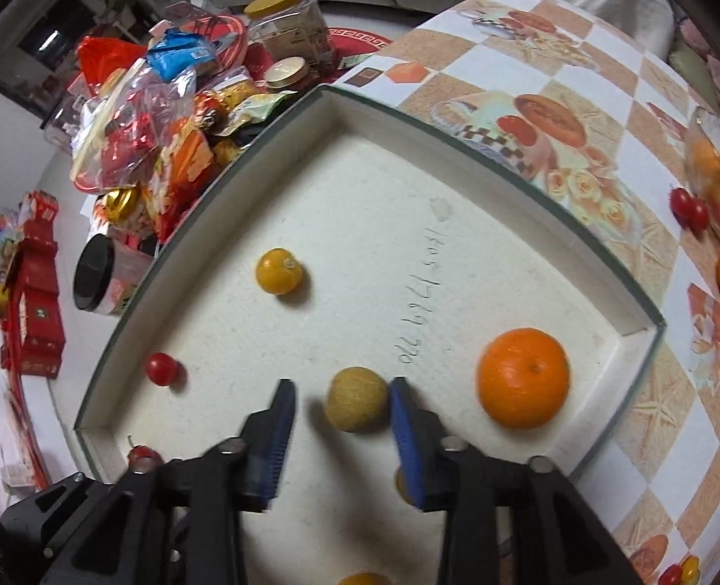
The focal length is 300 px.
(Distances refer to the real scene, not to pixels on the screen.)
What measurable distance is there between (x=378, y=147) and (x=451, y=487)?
0.536 ft

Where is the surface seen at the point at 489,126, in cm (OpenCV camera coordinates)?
(7.8, -10.0, 15.1)

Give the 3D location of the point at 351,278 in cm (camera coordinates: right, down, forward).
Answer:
(-0.4, -0.7, 14.3)

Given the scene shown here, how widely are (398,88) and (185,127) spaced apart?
30.1 centimetres

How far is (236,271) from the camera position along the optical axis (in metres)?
0.16

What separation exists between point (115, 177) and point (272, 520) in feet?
1.72

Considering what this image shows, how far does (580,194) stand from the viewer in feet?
0.43

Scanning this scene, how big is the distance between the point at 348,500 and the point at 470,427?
0.215 feet

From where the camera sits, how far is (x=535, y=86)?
0.500ft

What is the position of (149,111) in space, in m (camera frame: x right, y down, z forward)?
(-0.328, -0.300, 0.337)

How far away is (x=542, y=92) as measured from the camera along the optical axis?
0.15 m

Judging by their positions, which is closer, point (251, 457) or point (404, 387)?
point (251, 457)

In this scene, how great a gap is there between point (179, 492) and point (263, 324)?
3.88 inches

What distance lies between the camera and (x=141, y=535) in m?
0.04

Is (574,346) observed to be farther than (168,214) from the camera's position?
No

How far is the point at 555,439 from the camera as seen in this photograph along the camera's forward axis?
0.11 m

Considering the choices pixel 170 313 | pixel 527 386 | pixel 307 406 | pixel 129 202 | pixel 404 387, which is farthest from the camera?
pixel 129 202

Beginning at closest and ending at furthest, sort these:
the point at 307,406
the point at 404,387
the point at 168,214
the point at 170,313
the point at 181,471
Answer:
the point at 181,471 → the point at 404,387 → the point at 307,406 → the point at 170,313 → the point at 168,214

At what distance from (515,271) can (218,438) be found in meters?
0.17

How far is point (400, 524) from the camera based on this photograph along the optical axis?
11.0cm

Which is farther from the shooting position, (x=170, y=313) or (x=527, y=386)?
(x=170, y=313)

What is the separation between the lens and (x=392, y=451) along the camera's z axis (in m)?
0.12

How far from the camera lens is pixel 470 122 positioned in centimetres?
15.4
